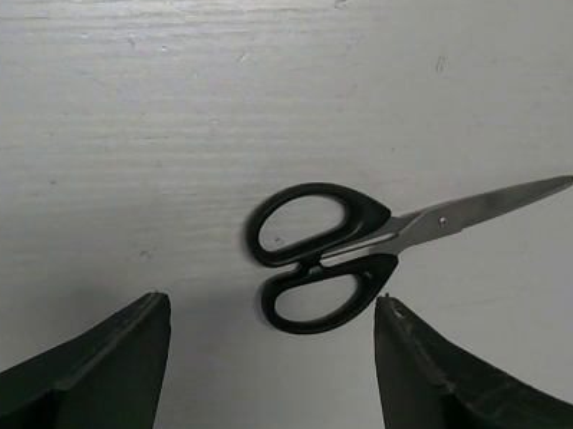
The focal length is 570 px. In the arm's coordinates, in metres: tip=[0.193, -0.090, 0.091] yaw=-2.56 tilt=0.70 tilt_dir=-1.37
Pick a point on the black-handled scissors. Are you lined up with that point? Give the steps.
Black-handled scissors: at (368, 231)
Going straight down, the gripper lands at: (215, 239)
Gap right in the image ≈ 0.064 m
Gap up in the image ≈ 0.000 m
Image right, in the arm's axes = (cos(yaw), sin(yaw)) = (cos(-2.56), sin(-2.56)) = (-0.836, -0.549)
Image up, in the arm's axes = (-sin(yaw), cos(yaw)) = (0.549, -0.836)
Move = gap right · image right + gap up · image up = 0.064 · (-0.836, -0.549) + 0.000 · (0.549, -0.836) = (-0.054, -0.035) m
Target = tip + move = (0.193, -0.090) + (-0.054, -0.035) = (0.139, -0.125) m
Distance to move = √((-0.054)² + (-0.035)²) = 0.064 m
Lined up (within 0.02 m)? 0.064 ≥ 0.02, so no
